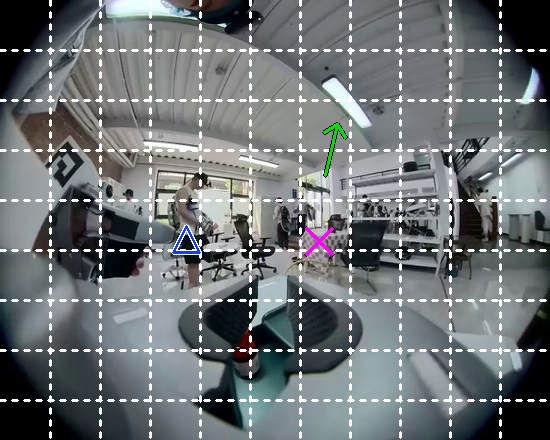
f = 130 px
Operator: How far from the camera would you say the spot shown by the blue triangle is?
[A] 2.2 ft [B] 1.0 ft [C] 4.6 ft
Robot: [C] 4.6 ft
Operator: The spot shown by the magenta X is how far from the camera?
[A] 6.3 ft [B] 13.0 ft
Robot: [A] 6.3 ft
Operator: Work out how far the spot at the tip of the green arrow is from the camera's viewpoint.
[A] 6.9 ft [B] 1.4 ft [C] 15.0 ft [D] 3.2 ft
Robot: [A] 6.9 ft
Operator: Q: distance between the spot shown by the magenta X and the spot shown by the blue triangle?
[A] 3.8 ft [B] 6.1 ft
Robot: [B] 6.1 ft
